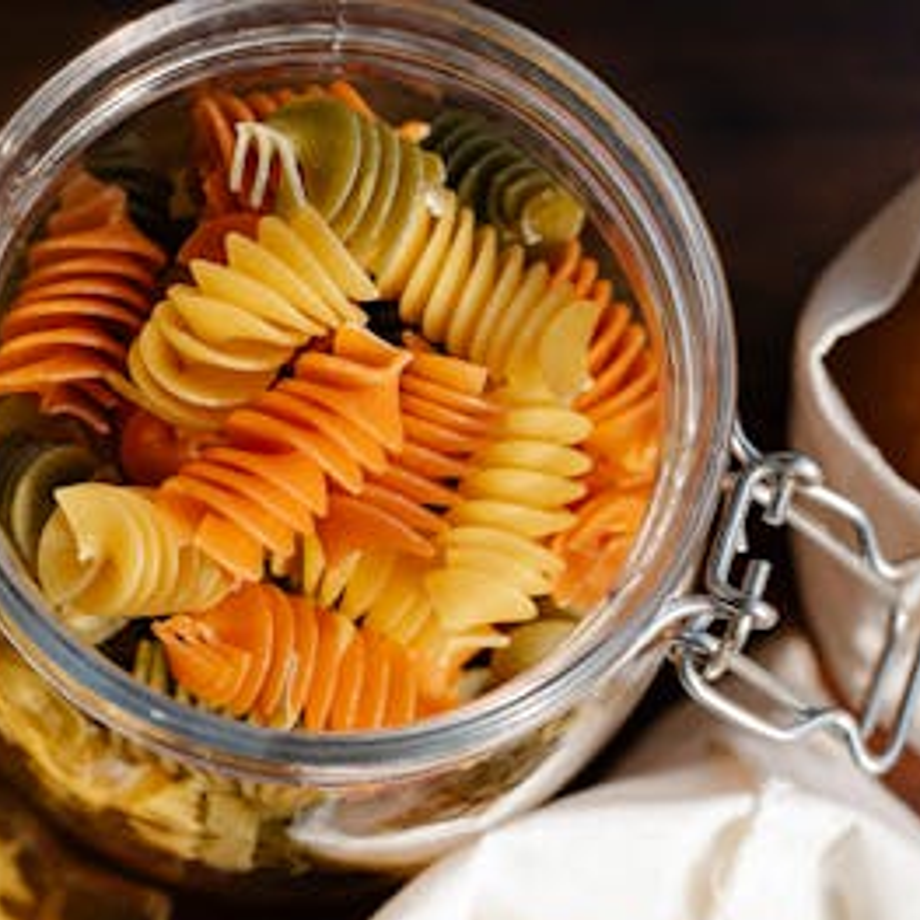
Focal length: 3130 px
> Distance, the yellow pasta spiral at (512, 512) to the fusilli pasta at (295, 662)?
1 inch
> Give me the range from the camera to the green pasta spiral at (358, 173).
Its depth is about 14 inches.
